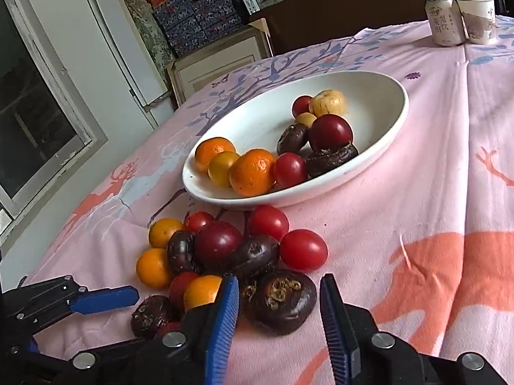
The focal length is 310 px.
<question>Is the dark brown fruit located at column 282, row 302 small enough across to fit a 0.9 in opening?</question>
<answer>no</answer>
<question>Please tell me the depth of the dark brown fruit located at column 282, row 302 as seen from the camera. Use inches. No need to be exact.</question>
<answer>around 7 in</answer>
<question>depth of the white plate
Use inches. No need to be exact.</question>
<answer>around 13 in</answer>
